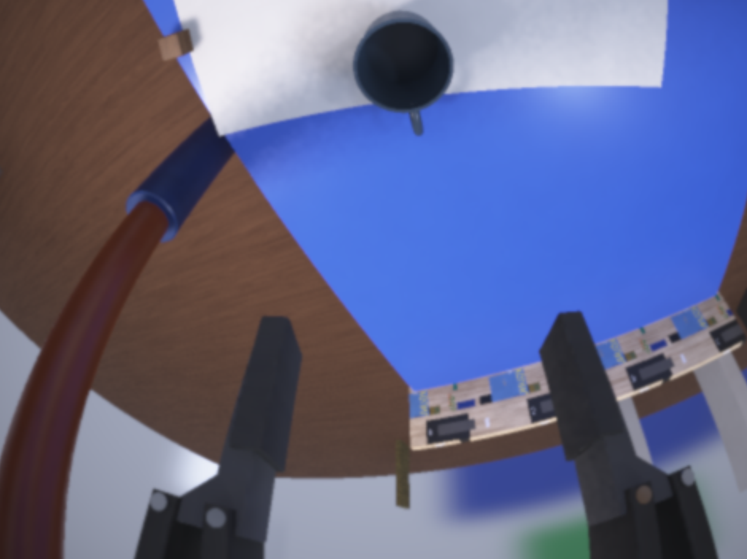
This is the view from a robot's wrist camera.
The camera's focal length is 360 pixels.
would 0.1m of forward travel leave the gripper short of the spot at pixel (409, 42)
yes
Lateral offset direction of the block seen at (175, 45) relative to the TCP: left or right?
left
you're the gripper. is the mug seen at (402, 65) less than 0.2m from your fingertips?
no
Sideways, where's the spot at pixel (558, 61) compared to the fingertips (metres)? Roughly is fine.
0.17 to the right
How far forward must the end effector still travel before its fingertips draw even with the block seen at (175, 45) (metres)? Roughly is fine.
0.28
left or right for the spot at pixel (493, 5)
right
